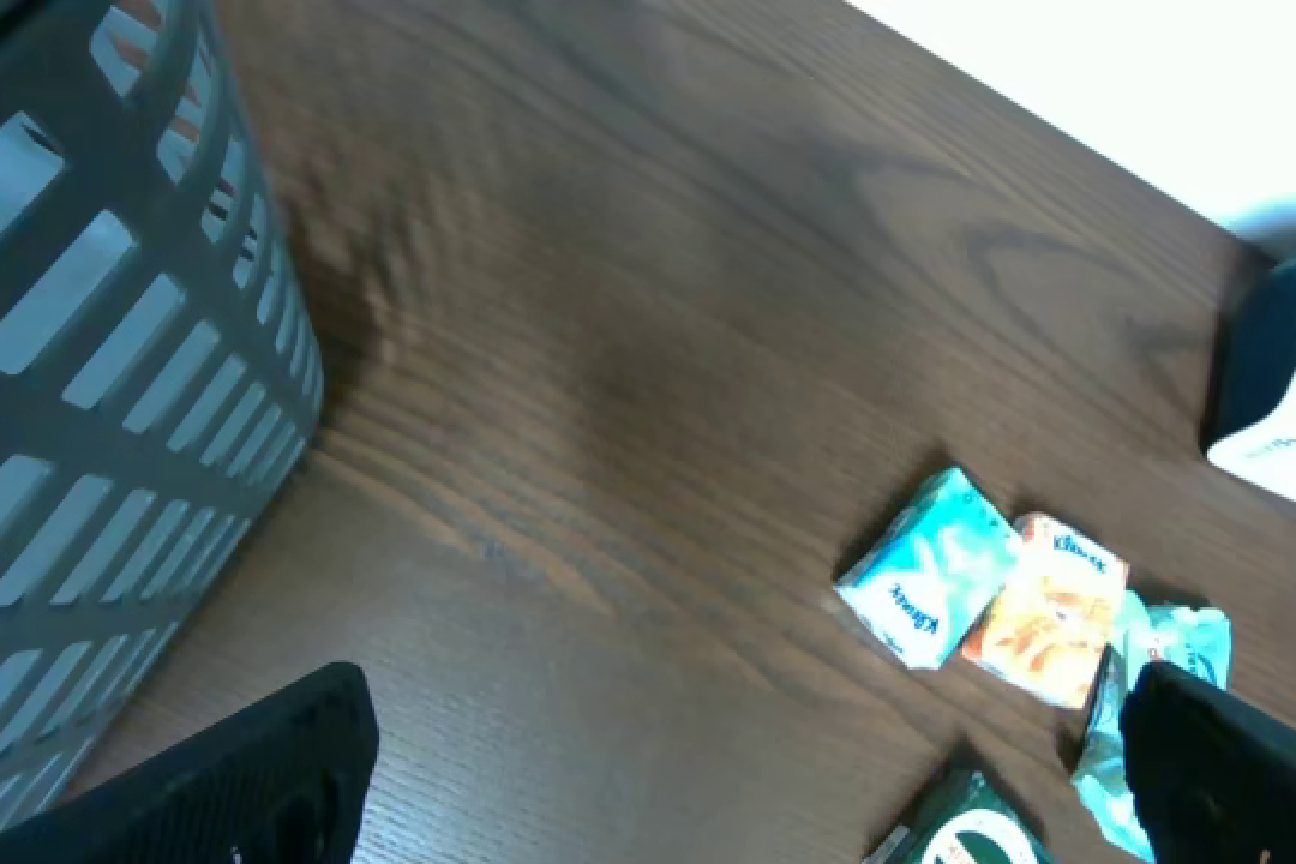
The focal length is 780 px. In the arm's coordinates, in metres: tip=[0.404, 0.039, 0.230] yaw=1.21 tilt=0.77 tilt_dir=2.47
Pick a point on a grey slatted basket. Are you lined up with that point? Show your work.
Grey slatted basket: at (147, 382)
Going straight down, the gripper lands at: (569, 664)
Gap right in the picture ≈ -0.107 m
Gap up in the picture ≈ 0.061 m
Picture right, in the arm's axes = (cos(yaw), sin(yaw)) = (cos(1.21), sin(1.21)) = (0.353, 0.936)
Picture up, in the arm's axes = (-sin(yaw), cos(yaw)) = (-0.936, 0.353)
Move = gap right × picture right + gap up × picture up = -0.107 × (0.353, 0.936) + 0.061 × (-0.936, 0.353) = (-0.095, -0.079) m
Goal = tip + move = (0.404, 0.039) + (-0.095, -0.079) = (0.309, -0.040) m
Length of the move = √((-0.095)² + (-0.079)²) = 0.124 m
Lined up (within 0.02 m)? 0.124 ≥ 0.02, so no
